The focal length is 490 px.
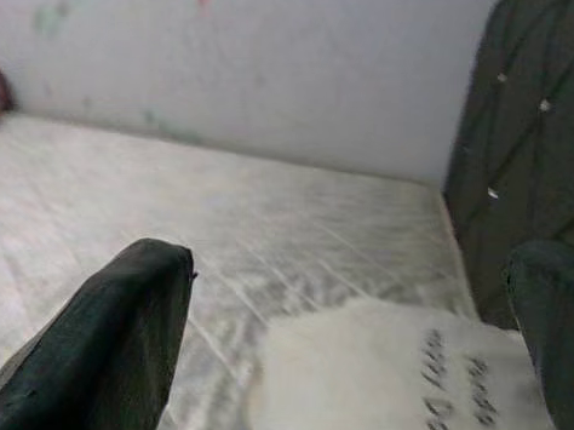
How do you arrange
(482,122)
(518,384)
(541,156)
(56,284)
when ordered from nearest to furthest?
(518,384) < (541,156) < (56,284) < (482,122)

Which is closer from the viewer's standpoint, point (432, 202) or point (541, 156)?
point (541, 156)

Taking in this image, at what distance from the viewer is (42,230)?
901mm

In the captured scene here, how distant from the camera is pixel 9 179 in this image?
1.07 metres

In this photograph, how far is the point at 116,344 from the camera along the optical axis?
66mm

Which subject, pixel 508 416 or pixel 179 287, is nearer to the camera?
pixel 179 287

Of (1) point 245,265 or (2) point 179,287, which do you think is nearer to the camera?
(2) point 179,287

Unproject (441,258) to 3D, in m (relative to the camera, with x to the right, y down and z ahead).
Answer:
(0.302, 0.085, 0.940)

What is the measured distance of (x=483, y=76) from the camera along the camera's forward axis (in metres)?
1.02

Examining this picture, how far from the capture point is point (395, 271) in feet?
2.90

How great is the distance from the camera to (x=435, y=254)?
953 millimetres

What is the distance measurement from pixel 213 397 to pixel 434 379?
29.1cm

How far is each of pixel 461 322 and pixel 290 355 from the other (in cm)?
19.2

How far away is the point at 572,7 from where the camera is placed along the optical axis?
0.66 meters

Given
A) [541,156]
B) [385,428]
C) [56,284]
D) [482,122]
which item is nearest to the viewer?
[385,428]

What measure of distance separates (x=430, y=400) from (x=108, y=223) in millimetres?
722

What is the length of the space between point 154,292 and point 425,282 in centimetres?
83.5

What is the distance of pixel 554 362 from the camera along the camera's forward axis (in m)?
0.08

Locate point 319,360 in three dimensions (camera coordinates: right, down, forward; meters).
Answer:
(0.032, 0.143, 0.482)

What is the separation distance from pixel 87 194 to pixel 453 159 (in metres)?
0.83

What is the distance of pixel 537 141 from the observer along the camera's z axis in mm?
667

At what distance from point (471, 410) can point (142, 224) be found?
2.350ft

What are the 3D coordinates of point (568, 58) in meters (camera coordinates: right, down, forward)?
(0.365, -0.202, 0.619)
